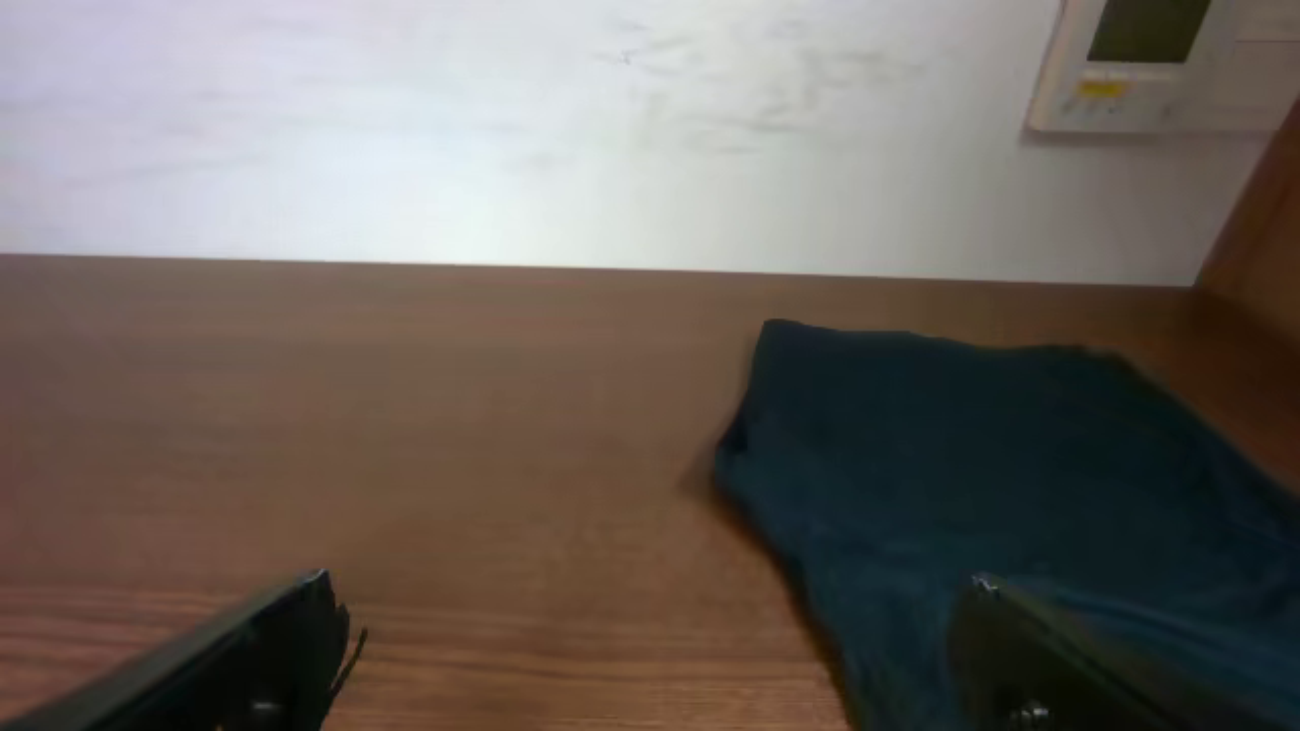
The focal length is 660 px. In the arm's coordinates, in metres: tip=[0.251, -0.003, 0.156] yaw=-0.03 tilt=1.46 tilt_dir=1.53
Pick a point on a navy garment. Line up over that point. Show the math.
Navy garment: at (937, 459)
Spot straight below the gripper: below the picture
Gap right in the picture: about 0.172 m
Gap up in the picture: about 0.233 m
Picture right, in the arm's axes = (cos(yaw), sin(yaw)) = (cos(-0.03), sin(-0.03)) = (1.000, -0.030)
Picture up, in the arm's axes = (-sin(yaw), cos(yaw)) = (0.030, 1.000)
Move = gap right * picture right + gap up * picture up = 0.172 * (1.000, -0.030) + 0.233 * (0.030, 1.000) = (0.179, 0.228) m
Target = tip + move = (0.251, -0.003) + (0.179, 0.228) = (0.430, 0.225) m
Length of the move = sqrt(0.179^2 + 0.228^2) = 0.290 m
Lined up before the move (within 0.02 m)? 0.290 >= 0.02, so no
